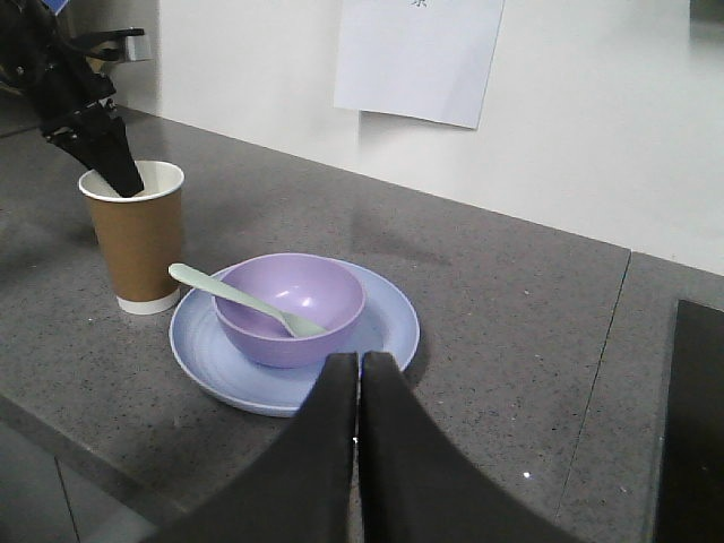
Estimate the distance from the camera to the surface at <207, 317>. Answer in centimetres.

53.7

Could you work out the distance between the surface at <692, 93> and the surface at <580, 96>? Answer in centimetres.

12.2

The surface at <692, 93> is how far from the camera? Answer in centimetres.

65.0

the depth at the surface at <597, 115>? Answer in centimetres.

70.9

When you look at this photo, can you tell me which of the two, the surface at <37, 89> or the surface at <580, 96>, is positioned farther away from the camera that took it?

surface at <580, 96>

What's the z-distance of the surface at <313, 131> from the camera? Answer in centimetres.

93.4

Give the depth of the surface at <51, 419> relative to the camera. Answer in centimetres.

43.7

